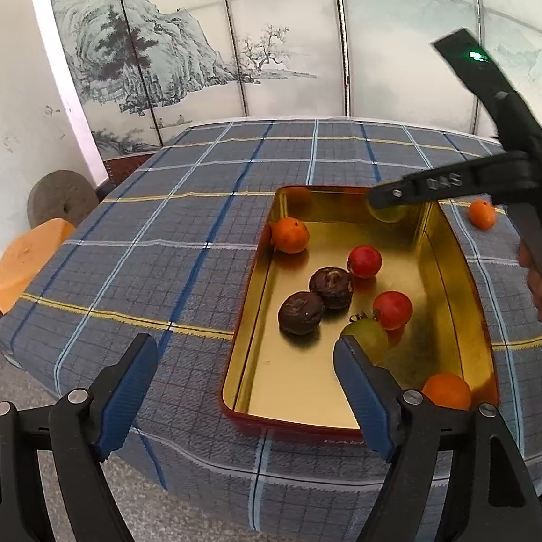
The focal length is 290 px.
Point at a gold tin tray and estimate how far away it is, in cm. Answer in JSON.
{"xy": [280, 382], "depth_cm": 19.5}
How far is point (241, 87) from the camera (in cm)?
107.7
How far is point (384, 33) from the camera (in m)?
0.61
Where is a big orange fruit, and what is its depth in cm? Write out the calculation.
Position in the image: (290, 236)
Endpoints: (290, 217), (290, 254)
Apparent size = 254 − 217 = 37 px
Physical size ≈ 3.6 cm
Distance from the camera = focal length × physical size / apparent size = 290 × 3.6 / 37 = 28.2 cm
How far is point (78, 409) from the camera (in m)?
0.06
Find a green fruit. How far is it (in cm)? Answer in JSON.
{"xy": [368, 333], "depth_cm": 17.6}
